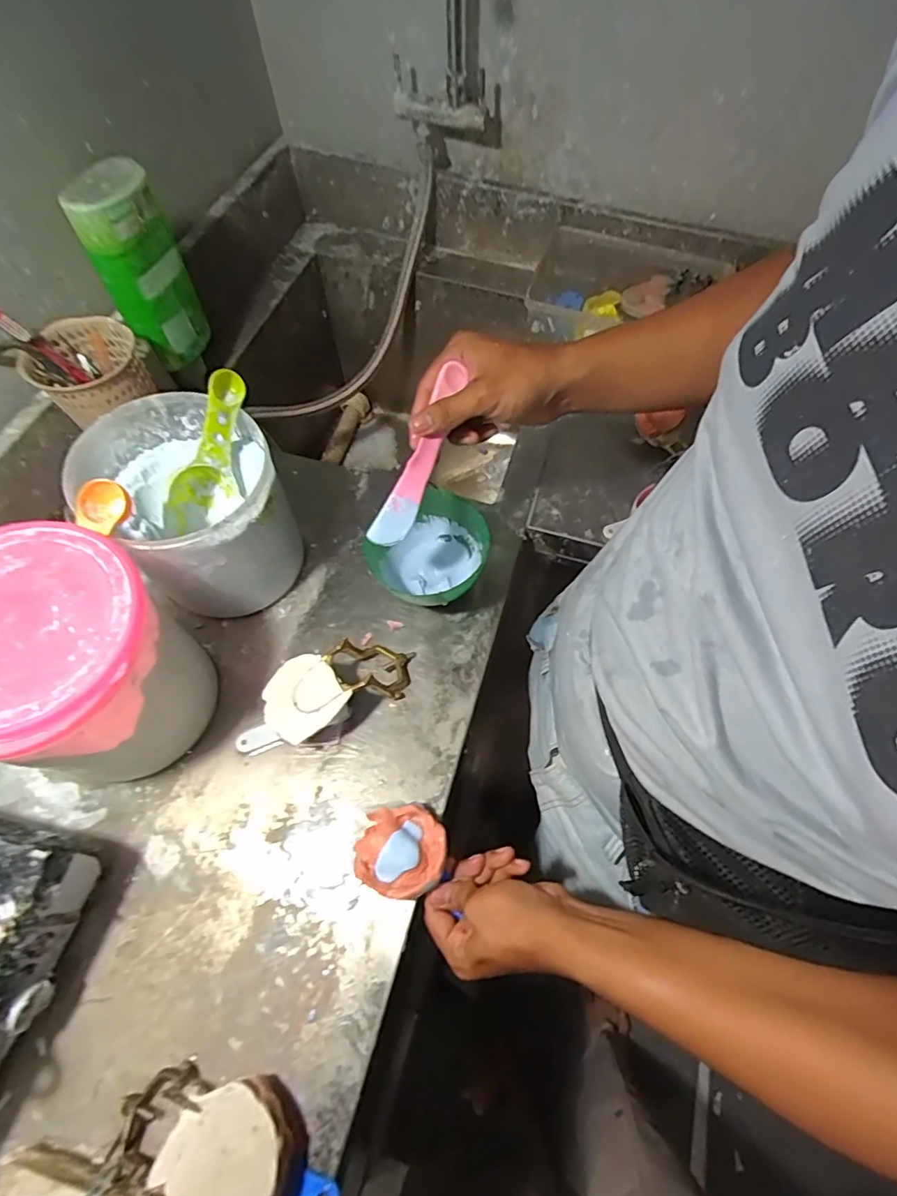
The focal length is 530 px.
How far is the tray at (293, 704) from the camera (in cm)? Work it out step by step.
Edges: (238, 752), (334, 670)
True span ≈ 11.8 cm
Span in the image = sqrt((334 - 238)^2 + (752 - 670)^2) = 126 px
Depth = focal length * true span / span in the image = 530 * 11.8 / 126 = 49.6 cm
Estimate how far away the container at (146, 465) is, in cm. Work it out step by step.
Edges: (101, 416), (293, 587)
True span ≈ 25.2 cm
Span in the image = sqrt((293 - 101)^2 + (587 - 416)^2) = 257 px
Depth = focal length * true span / span in the image = 530 * 25.2 / 257 = 52.0 cm
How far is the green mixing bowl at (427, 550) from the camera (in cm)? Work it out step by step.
Edges: (385, 588), (480, 512)
True span ≈ 12.6 cm
Span in the image = sqrt((480 - 385)^2 + (588 - 512)^2) = 122 px
Depth = focal length * true span / span in the image = 530 * 12.6 / 122 = 54.7 cm
